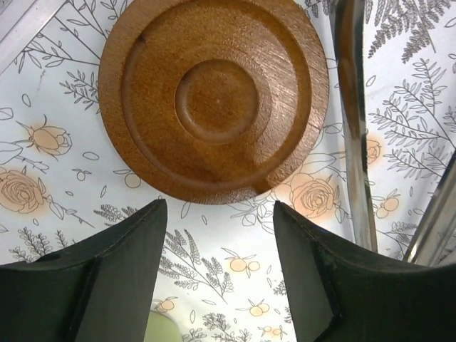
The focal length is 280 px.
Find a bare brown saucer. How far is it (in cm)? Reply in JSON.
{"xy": [212, 85], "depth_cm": 13.4}
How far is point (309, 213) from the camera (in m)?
0.175
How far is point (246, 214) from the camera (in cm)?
17.3
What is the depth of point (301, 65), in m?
0.132
